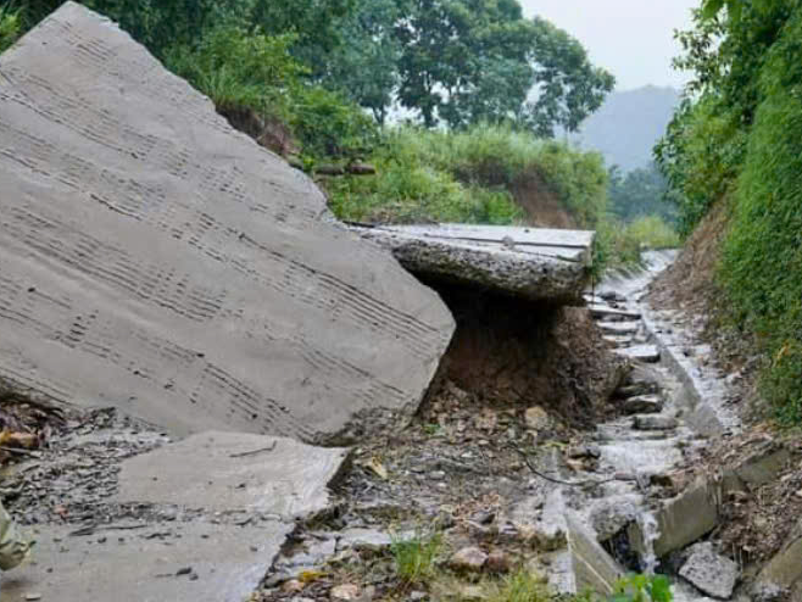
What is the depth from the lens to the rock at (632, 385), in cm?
734.8
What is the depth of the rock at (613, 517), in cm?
498.4
